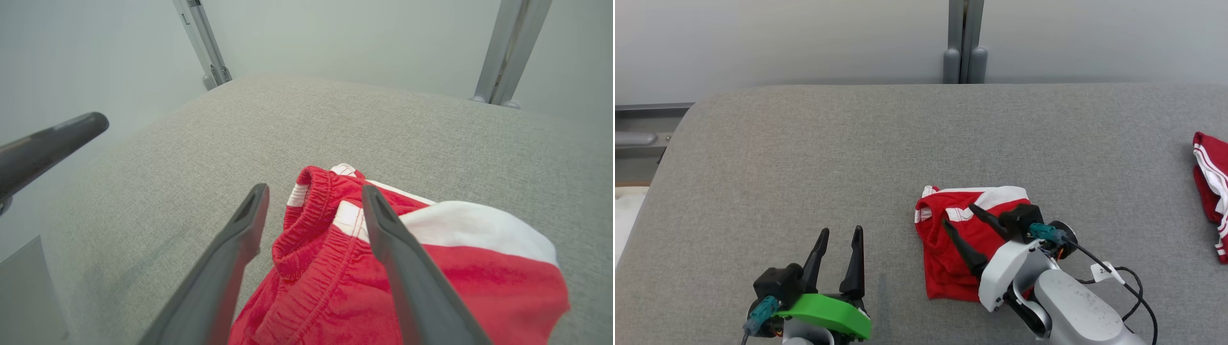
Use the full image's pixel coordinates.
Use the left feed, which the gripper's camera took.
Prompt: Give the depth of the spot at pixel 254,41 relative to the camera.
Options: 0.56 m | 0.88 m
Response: 0.88 m

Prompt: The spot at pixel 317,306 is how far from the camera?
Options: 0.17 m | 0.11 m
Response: 0.11 m

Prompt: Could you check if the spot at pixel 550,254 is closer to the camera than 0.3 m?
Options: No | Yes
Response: Yes

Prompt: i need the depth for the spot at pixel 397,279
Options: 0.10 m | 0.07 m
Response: 0.07 m

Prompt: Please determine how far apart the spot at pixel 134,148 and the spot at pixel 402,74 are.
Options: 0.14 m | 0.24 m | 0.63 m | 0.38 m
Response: 0.63 m

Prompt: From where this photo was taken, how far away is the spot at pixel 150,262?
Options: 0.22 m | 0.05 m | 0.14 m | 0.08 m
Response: 0.22 m

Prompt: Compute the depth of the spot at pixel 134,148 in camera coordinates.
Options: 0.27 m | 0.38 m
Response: 0.38 m

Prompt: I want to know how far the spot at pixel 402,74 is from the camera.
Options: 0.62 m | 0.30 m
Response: 0.62 m

